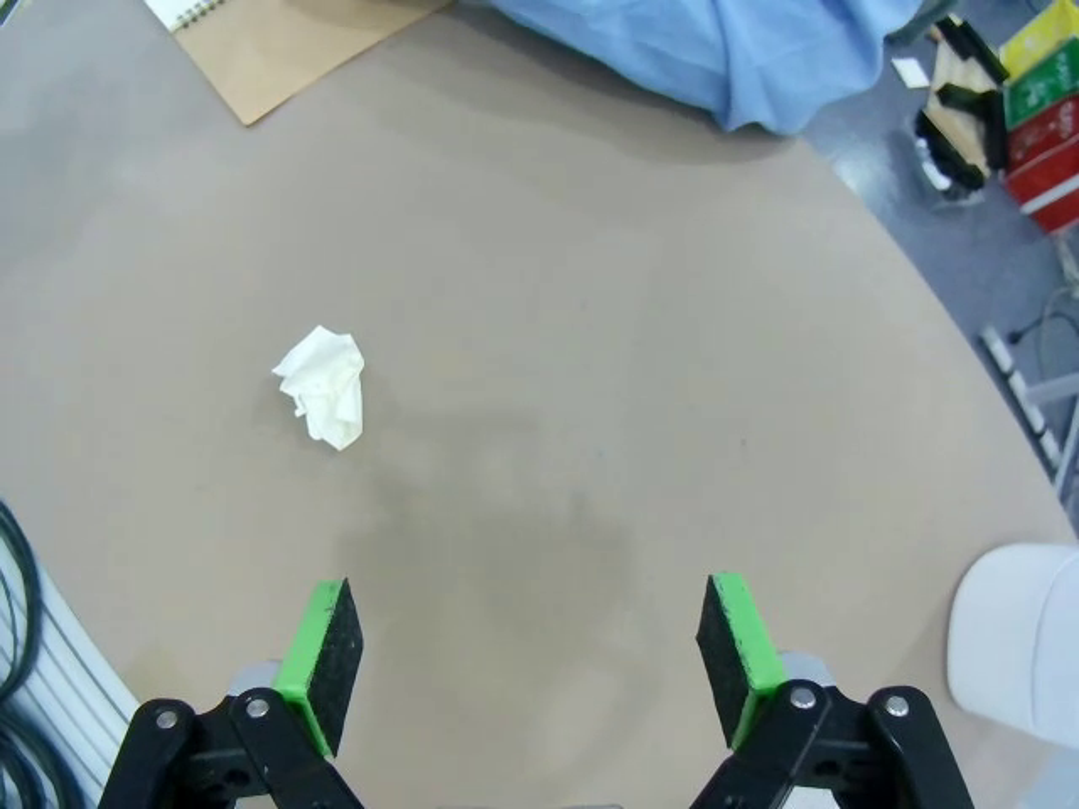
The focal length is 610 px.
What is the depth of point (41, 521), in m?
0.301
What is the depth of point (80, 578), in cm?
30.1
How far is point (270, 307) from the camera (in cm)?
33.5
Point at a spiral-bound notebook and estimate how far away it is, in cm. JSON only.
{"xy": [260, 51], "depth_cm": 35.1}
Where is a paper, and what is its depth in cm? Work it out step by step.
Location: (321, 369)
Edges: (301, 343), (361, 433)
Span in pixels = √((361 - 301)² + (433 - 343)²) = 108 px
Real span ≈ 6.0 cm
Distance from the camera = focal length · real span / span in pixels = 610 · 6.0 / 108 = 33.9 cm
